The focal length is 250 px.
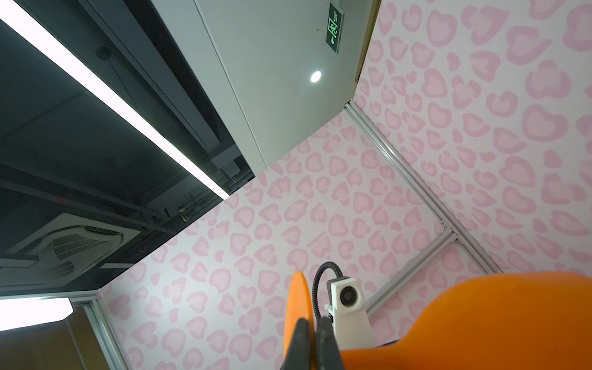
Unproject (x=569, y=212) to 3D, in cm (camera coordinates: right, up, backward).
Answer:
(55.0, -5.1, -46.3)

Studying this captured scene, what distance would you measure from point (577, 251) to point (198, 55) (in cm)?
196.7

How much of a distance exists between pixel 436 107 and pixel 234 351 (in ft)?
2.81

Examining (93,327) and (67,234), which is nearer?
(93,327)

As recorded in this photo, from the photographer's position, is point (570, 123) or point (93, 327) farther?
point (93, 327)

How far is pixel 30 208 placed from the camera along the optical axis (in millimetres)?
2093

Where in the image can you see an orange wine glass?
(533, 344)

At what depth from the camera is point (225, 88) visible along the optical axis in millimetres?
2034

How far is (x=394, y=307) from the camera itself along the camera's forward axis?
0.74 metres

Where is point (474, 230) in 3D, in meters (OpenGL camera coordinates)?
(0.551, -0.131, -0.725)

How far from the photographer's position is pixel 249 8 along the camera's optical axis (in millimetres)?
1648

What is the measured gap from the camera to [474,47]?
473mm

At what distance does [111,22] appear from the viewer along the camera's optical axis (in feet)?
5.61

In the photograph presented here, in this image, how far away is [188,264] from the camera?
82.1 centimetres

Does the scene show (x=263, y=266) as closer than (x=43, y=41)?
Yes

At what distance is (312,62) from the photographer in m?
2.35

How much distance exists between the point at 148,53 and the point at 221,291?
194.1 centimetres

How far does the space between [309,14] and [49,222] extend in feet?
8.30
